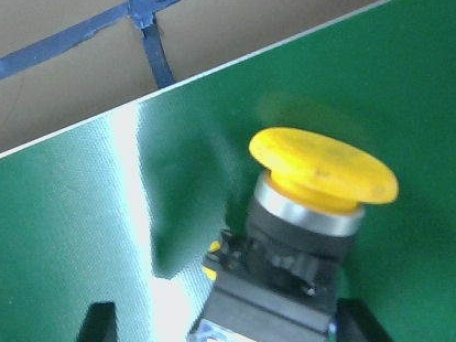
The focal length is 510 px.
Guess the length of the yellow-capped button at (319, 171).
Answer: Around 4.2 centimeters long.
